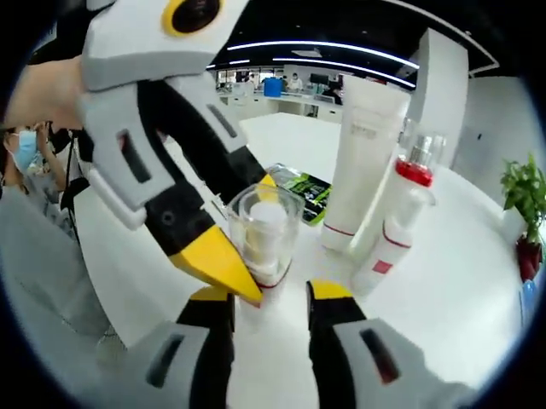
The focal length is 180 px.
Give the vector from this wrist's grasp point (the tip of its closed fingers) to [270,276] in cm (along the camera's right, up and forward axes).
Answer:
(-1.2, 2.1, -4.7)

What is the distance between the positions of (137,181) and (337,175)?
15.9 centimetres

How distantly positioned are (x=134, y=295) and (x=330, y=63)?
6113 millimetres

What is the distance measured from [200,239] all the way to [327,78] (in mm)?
5509

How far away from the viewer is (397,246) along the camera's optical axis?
4.29 inches

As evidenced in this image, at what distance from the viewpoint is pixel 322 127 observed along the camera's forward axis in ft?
2.540

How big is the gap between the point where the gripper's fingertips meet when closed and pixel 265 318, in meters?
0.050

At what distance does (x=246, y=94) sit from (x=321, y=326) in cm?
320.2

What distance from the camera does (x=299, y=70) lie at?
4.351 m

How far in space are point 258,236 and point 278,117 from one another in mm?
968

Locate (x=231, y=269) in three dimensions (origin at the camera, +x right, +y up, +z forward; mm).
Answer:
(-17, -28, 71)

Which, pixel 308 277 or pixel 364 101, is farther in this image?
pixel 308 277

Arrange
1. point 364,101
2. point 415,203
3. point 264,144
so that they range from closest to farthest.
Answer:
point 415,203
point 364,101
point 264,144

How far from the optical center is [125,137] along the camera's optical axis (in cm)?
5.2

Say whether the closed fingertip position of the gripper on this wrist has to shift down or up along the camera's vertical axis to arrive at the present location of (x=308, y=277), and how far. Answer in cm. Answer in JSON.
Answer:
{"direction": "down", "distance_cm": 2.2}

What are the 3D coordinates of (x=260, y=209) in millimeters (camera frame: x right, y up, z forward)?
(-4, -2, 72)

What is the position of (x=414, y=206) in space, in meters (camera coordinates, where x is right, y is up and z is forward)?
(0.099, -0.002, 0.096)

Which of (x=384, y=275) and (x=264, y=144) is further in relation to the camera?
(x=264, y=144)

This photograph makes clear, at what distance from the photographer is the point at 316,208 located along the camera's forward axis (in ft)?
0.873

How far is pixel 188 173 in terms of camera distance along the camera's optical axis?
340mm

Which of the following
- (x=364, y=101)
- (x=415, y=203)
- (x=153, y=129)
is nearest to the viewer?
(x=153, y=129)

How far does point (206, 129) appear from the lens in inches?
3.44

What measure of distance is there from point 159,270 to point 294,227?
17.4 centimetres

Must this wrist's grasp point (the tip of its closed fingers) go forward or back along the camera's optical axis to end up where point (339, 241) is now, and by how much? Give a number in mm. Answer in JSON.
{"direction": "forward", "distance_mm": 65}

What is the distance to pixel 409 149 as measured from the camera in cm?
11.3

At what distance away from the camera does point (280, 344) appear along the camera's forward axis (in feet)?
0.380
